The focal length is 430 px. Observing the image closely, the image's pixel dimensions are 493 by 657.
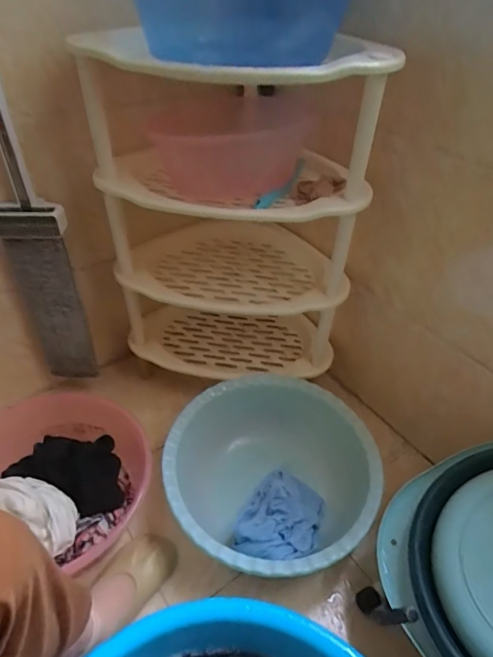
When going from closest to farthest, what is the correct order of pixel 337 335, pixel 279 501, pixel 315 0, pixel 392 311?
1. pixel 315 0
2. pixel 279 501
3. pixel 392 311
4. pixel 337 335

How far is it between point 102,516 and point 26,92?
0.70 meters

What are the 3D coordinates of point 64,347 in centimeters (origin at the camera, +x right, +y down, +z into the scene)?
(-38.5, 3.9, 91.3)

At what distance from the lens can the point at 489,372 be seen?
734 millimetres

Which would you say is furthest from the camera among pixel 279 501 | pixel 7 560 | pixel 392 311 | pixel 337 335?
pixel 337 335

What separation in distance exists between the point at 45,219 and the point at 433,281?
0.68 meters

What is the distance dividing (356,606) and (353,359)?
0.48 metres

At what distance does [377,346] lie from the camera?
0.93 metres

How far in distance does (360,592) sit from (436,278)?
1.790 ft

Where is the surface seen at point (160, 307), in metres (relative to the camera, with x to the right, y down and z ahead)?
(-0.206, -0.051, 1.043)

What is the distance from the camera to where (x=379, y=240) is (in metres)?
0.84

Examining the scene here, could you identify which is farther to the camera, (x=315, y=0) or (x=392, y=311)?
(x=392, y=311)

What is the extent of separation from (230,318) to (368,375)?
0.37 meters

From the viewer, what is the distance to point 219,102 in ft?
2.78

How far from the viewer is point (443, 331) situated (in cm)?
78.5

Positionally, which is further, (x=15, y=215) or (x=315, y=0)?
(x=15, y=215)

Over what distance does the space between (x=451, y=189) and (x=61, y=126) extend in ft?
2.16

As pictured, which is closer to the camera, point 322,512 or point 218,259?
point 322,512

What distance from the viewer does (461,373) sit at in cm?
77.7

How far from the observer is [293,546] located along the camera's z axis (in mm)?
711

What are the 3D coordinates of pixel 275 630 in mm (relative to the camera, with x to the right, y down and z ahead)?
(36, 379, 543)

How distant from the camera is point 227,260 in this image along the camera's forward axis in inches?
37.68

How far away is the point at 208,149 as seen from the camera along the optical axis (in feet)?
2.19
